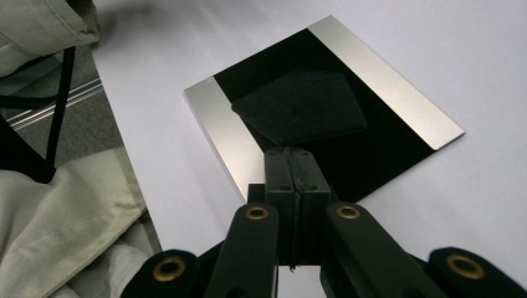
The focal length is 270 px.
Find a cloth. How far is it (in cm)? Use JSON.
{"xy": [298, 106], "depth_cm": 22.0}
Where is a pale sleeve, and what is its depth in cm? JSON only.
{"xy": [56, 210], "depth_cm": 22.0}
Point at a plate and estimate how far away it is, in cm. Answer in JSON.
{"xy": [392, 145], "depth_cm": 19.8}
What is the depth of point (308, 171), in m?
0.087
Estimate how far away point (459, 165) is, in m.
0.187
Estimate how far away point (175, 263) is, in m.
0.056
